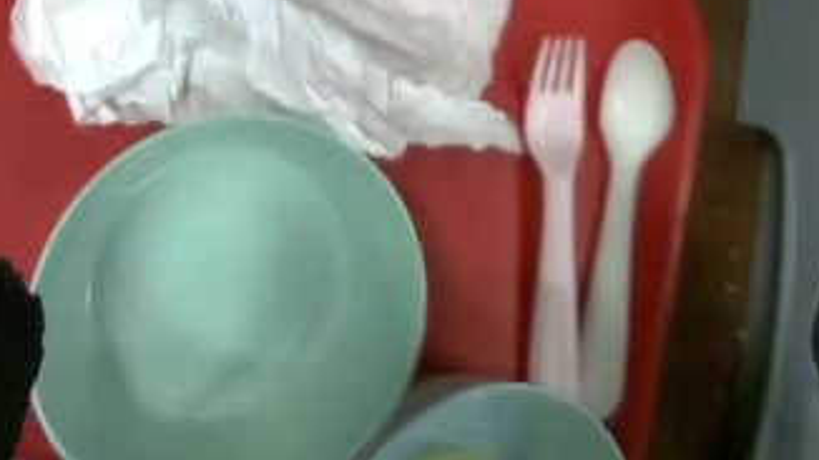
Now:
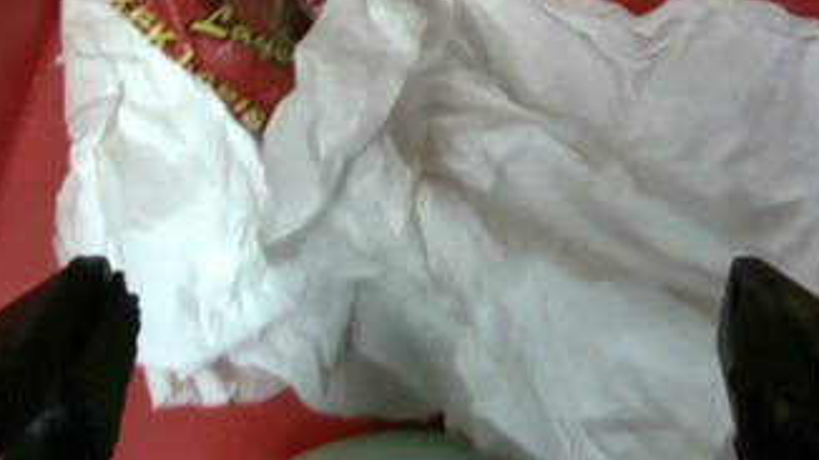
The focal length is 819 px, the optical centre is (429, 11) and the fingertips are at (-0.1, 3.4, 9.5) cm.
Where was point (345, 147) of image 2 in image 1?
out of view
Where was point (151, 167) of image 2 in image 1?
out of view
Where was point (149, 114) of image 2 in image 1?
out of view
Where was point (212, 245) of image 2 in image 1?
[107, 22]
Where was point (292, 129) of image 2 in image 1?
out of view
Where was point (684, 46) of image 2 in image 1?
out of view
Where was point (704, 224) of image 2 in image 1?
[379, 18]
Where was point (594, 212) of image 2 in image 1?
out of view
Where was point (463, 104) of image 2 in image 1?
out of view
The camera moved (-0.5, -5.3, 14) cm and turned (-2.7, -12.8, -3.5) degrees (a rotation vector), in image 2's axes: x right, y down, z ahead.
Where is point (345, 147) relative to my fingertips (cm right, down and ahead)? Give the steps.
Match in image 1: out of view, so can't triangulate
Depth by eye ≈ 14.3 cm
Right of the camera = (x - centre x) * depth / focal length = (345 - 429) * 14.3 / 819 = -1.5 cm
Down from the camera = (y - centre y) * depth / focal length = (147 - 11) * 14.3 / 819 = 2.4 cm
From the fingertips = (right, down, depth) - fingertips = (-1.5, 2.4, 14.3) - (-0.1, 3.4, 9.5) = (-1.4, -1.0, 4.8) cm
Would the fingertips close on that exact spot? no
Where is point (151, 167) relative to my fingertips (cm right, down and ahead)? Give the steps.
Match in image 1: out of view, so can't triangulate
Depth by eye ≈ 14.4 cm
Right of the camera = (x - centre x) * depth / focal length = (151 - 429) * 14.4 / 819 = -4.9 cm
Down from the camera = (y - centre y) * depth / focal length = (167 - 11) * 14.4 / 819 = 2.7 cm
From the fingertips = (right, down, depth) - fingertips = (-4.9, 2.7, 14.4) - (-0.1, 3.4, 9.5) = (-4.8, -0.7, 4.9) cm
Would the fingertips close on that exact spot? no
